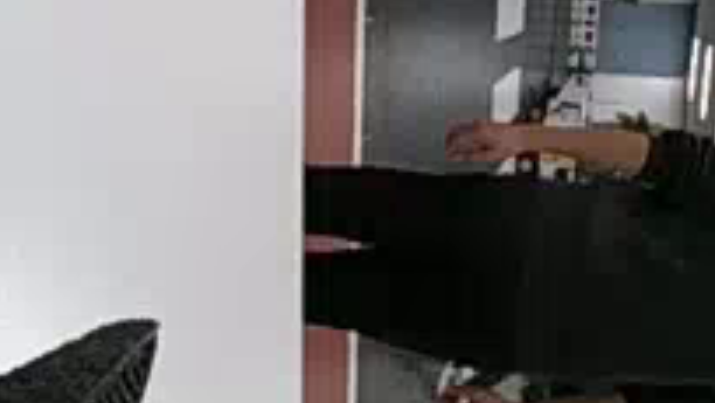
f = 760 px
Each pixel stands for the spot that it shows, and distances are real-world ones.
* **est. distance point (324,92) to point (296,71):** 7.5 feet
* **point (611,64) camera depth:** 22.9 feet
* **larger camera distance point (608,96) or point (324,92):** Point (608,96)
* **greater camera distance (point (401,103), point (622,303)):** Point (401,103)
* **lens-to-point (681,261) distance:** 3.8 feet
